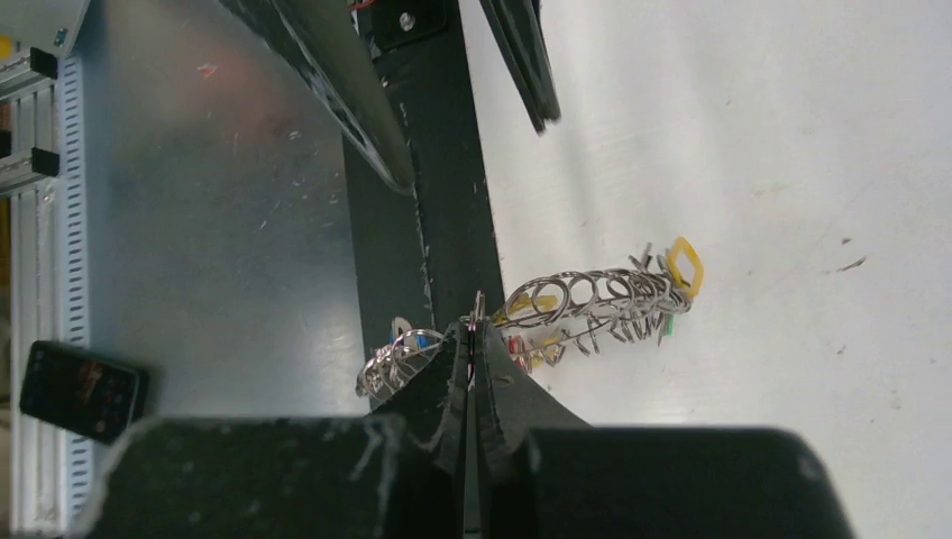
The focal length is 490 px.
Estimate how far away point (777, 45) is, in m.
0.338
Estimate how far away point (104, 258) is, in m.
0.521
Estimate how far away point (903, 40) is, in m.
0.316
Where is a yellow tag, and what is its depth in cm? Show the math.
Position in the image: (683, 247)
Edge pixels: (672, 245), (699, 289)
Apparent size = sqrt((699 - 672)**2 + (289 - 245)**2) = 52 px
Physical size ~ 3.6 cm
Depth = focal length * physical size / apparent size = 490 * 3.6 / 52 = 33.9 cm
